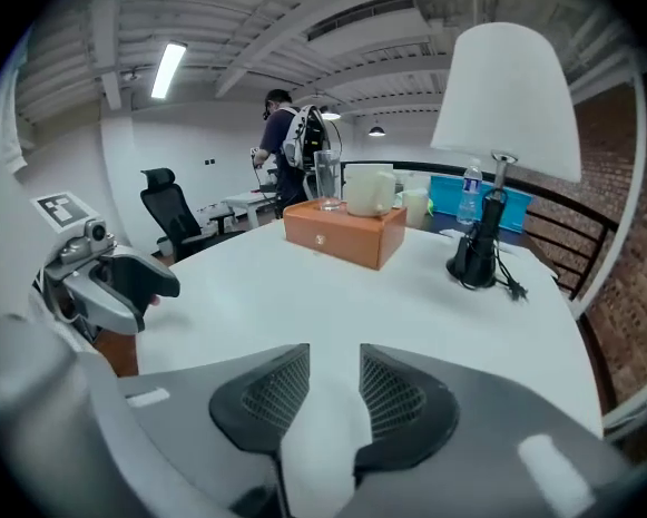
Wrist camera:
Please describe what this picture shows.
The picture shows an indoor room viewed from behind a gripper, with several objects on a white table and a person wearing a backpack in the background.

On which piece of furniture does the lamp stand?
On the white table.

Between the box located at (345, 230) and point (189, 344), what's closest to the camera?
point (189, 344)

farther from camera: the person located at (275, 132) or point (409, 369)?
person located at (275, 132)

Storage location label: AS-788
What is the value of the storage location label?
The storage location label is AS-788.

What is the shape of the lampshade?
The lampshade is a tapered cylinder, slightly narrower at the top.

